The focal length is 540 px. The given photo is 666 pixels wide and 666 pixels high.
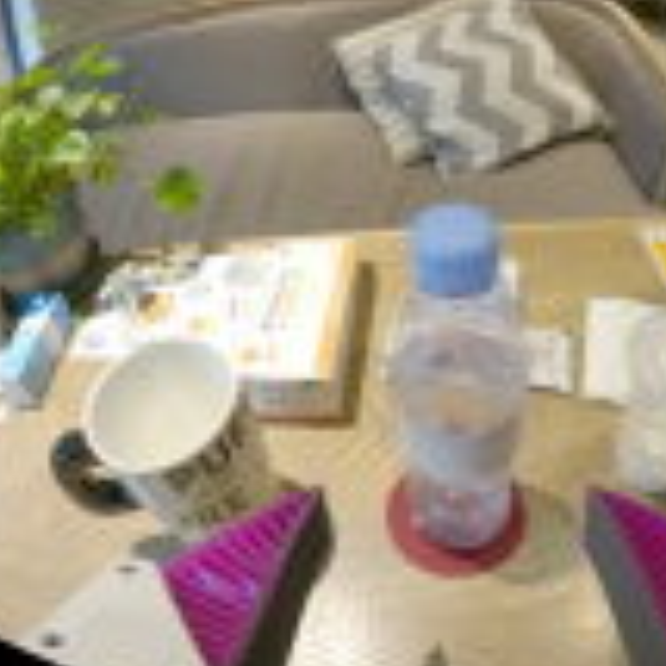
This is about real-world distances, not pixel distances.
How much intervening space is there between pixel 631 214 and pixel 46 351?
95.8cm

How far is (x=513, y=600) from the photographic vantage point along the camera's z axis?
28.6 cm

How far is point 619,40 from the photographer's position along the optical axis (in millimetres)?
965

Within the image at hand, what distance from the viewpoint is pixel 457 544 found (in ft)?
1.034

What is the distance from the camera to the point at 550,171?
99.5cm

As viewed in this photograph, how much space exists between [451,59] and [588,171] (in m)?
0.380

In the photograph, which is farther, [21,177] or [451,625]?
[21,177]

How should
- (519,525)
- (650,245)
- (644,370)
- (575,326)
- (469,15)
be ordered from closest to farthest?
1. (644,370)
2. (519,525)
3. (575,326)
4. (650,245)
5. (469,15)

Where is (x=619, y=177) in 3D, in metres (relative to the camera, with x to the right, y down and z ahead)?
(0.570, -0.315, 0.959)

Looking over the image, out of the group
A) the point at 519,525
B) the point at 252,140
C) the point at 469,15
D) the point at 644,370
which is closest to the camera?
the point at 644,370

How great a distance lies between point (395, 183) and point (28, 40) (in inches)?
57.98

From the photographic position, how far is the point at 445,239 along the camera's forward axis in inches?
7.62

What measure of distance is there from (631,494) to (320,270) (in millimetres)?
298

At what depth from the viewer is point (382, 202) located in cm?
103.4

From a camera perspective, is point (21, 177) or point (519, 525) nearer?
point (519, 525)

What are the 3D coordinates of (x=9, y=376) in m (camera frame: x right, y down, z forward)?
(-0.308, 0.046, 0.436)

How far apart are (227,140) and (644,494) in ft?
4.005

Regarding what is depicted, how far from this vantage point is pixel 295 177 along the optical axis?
3.691 feet

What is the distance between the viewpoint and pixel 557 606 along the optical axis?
27.6 centimetres

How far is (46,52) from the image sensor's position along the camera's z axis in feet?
4.961

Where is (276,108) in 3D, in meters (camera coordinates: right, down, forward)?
(-0.170, -0.585, 1.363)

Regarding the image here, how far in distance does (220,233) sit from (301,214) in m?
0.164

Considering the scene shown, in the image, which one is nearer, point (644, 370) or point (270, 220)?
point (644, 370)
